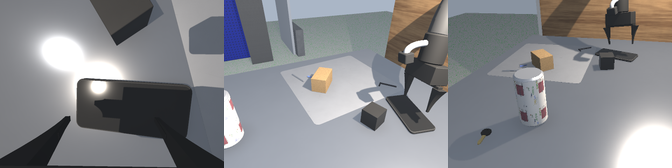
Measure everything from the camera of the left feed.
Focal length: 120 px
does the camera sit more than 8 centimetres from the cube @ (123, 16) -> Yes
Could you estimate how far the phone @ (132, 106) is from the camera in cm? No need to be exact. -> 15 centimetres
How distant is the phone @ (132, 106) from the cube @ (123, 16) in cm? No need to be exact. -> 10 centimetres
